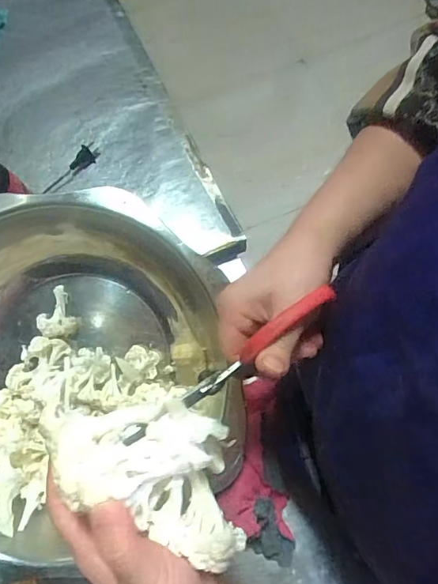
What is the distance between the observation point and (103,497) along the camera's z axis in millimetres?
253

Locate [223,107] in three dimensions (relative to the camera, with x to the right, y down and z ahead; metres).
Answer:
(0.012, -0.731, 1.762)

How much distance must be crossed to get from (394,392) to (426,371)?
0.029 m

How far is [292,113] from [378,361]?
1659 mm

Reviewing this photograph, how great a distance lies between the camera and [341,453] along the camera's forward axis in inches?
12.70

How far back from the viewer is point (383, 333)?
265mm

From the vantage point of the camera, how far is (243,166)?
1.658m

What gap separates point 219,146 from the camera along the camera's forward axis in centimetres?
168.8

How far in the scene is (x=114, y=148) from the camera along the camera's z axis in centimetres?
69.3

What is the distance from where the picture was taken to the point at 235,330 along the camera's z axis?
362 mm

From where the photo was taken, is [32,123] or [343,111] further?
[343,111]

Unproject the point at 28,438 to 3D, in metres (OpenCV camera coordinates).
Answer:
(-0.211, 0.160, 0.495)

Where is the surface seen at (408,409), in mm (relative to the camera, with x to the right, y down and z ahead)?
(98, 61, 253)

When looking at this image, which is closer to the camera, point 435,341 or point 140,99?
point 435,341

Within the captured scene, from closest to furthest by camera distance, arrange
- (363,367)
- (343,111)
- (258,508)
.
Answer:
(363,367) < (258,508) < (343,111)

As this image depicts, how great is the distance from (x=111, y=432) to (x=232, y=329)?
119 mm

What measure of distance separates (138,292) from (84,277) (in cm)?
6.9

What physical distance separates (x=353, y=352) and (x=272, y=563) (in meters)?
0.322

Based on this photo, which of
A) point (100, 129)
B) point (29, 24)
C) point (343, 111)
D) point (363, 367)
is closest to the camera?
point (363, 367)

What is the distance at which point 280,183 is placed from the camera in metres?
1.556

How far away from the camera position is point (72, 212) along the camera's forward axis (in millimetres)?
457

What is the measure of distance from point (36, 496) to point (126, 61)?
0.671 meters

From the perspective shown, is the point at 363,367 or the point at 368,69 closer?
the point at 363,367
